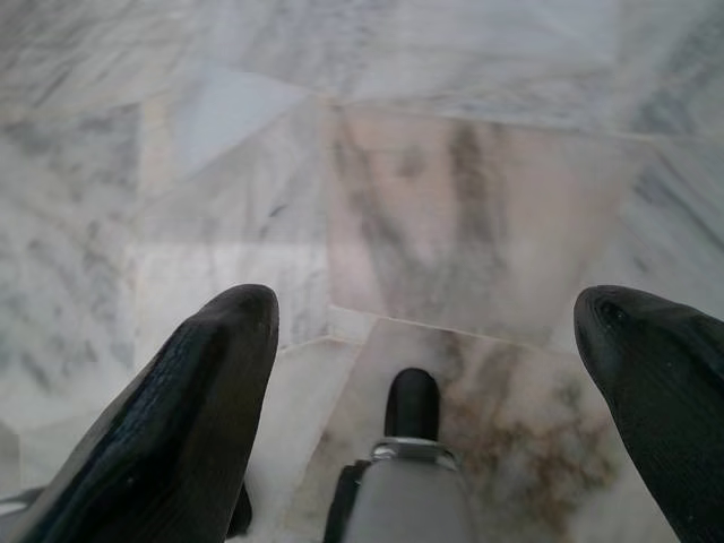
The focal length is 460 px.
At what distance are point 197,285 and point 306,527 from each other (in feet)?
1.30

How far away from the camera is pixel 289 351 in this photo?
2.248 feet

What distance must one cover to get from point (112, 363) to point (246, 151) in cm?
40.7

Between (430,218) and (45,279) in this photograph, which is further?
(45,279)

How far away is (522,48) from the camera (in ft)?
2.46

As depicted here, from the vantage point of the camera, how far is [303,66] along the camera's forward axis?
75.8 cm

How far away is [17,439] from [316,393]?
0.51 meters

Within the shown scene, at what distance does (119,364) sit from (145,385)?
0.78 m

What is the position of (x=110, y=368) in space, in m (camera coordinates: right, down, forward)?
(-0.402, 0.169, 0.735)

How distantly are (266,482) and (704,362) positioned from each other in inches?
27.71

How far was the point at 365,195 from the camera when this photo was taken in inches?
27.64

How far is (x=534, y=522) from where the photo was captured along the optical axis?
612mm

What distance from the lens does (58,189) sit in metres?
0.82

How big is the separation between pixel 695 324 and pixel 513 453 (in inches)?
24.82

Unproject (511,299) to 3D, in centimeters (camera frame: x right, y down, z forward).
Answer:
(21.7, 5.1, 64.9)

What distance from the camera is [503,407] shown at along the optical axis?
0.63m

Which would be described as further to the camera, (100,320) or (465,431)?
(100,320)

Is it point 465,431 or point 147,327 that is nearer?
point 465,431

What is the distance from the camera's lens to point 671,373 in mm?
68

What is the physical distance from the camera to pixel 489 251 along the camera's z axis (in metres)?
0.66

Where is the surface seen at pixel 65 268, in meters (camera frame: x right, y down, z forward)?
(-0.503, 0.009, 0.779)
